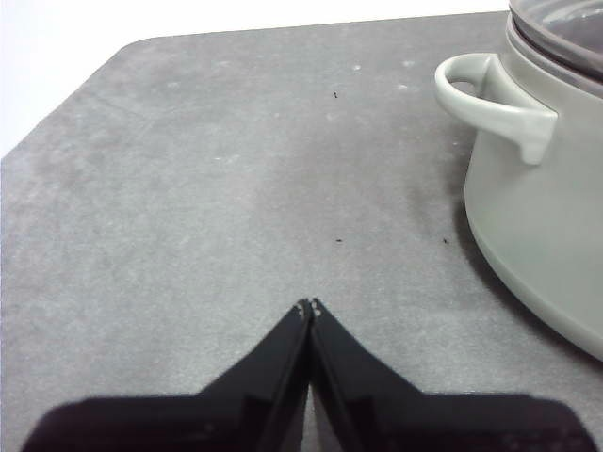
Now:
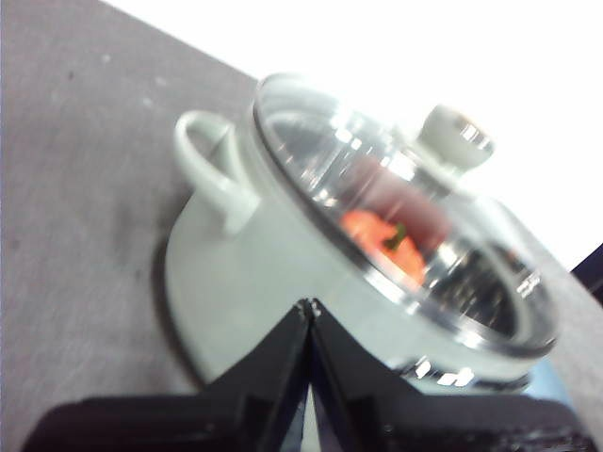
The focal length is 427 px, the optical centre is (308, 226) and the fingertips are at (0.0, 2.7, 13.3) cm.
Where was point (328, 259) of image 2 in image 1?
out of view
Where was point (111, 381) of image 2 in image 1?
[455, 342]
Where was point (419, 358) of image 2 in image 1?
out of view
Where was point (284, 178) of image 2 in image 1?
[580, 76]
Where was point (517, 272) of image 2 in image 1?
out of view
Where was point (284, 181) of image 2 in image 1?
[581, 79]
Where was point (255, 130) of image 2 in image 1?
[522, 42]
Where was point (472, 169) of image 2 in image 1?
out of view
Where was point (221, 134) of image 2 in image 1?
[485, 64]
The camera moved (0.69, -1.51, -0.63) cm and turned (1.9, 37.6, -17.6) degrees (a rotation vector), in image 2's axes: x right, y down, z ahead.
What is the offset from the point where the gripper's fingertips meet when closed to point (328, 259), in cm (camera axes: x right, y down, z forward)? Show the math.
Same point in image 1: out of view, so can't triangulate
Estimated depth ≈ 19.2 cm
Right of the camera = (x - centre x) * depth / focal length = (328 - 308) * 19.2 / 427 = 0.9 cm
Down from the camera = (y - centre y) * depth / focal length = (259 - 226) * 19.2 / 427 = 1.5 cm
Offset = (right, down, depth) - fingertips = (0.9, 1.5, 19.2) - (0.0, 2.7, 13.3) = (0.9, -1.2, 5.9) cm
Between the fingers? no
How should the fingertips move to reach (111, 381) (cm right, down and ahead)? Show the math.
Same point in image 1: (455, 342)
Lens distortion: small
With the camera's turn undone = (455, 342) rotated by (-1.9, -37.6, 17.6) degrees = (122, 356)
Parallax in y = 356 - 381 = -25 px
Pixels from centre = 356 - 226 = 130 px
Depth = (focal length * move down - pixels from centre * move ahead) / parallax = (427 * (-1.51) - 130 * (-0.63)) / (-25) = (-644.77 - (-81.9)) / (-25) = -562.87 / (-25) = 22.5 cm
Right of the camera = (x - centre x) * depth / focal length = (111 - 308) * 22.5 / 427 = -10.4 cm
Down from the camera = (y - centre y) * depth / focal length = (381 - 226) * 22.5 / 427 = 8.2 cm
Offset = (right, down, depth) - fingertips = (-10.4, 8.2, 22.5) - (0.0, 2.7, 13.3) = (-10.4, 5.5, 9.2) cm
Between the fingers? no
